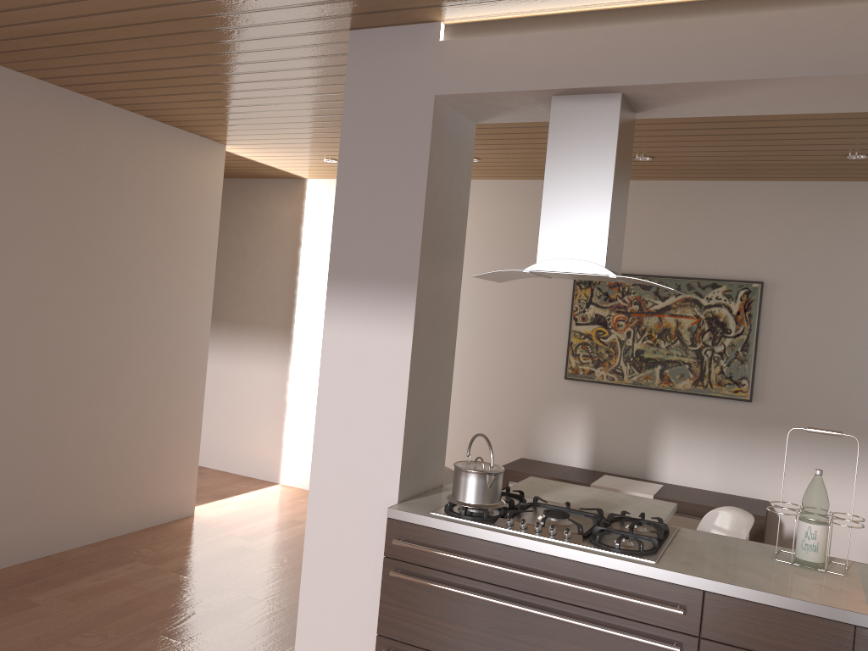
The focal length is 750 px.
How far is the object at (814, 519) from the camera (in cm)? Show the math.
Edge pixels: (819, 469), (808, 566)
Physical size ≈ 32.5 cm
Size in the image = √((819 - 808)² + (566 - 469)²) = 98 px
Distance from the camera = focal length · physical size / size in the image = 750 · 32.5 / 98 = 248.7 cm
